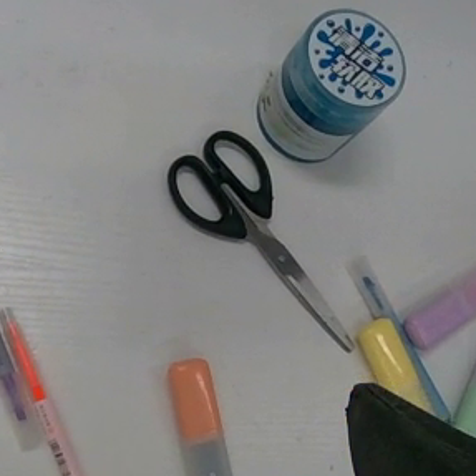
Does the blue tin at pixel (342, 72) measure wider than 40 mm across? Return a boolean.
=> true
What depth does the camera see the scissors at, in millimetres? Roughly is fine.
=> roughly 398 mm
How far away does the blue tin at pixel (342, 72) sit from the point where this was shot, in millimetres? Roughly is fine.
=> roughly 357 mm
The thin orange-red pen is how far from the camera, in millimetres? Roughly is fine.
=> roughly 346 mm
